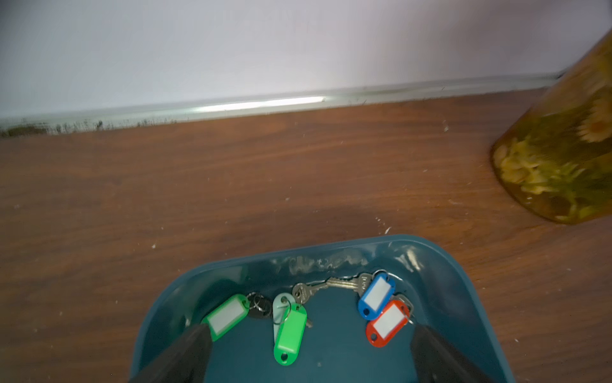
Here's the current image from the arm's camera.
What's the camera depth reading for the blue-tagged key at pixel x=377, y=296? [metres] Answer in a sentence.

Its depth is about 0.211 meters.

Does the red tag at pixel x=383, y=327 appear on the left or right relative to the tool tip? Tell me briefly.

Right, as far as I can tell.

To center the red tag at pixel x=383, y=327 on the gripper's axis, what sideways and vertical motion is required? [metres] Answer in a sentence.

The sideways and vertical offset from the gripper's axis to the red tag at pixel x=383, y=327 is 0.073 meters to the right and 0.099 meters down.

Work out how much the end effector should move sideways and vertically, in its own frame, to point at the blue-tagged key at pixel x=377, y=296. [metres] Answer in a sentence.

Move 0.069 meters to the right and 0.080 meters down.

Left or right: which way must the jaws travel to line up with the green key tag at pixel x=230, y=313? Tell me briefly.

Left, that's it.

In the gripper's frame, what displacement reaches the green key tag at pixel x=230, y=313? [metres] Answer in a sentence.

The fingertips will meet the green key tag at pixel x=230, y=313 after a gripper-frame move of 0.069 meters to the left, 0.081 meters down and 0.071 meters forward.

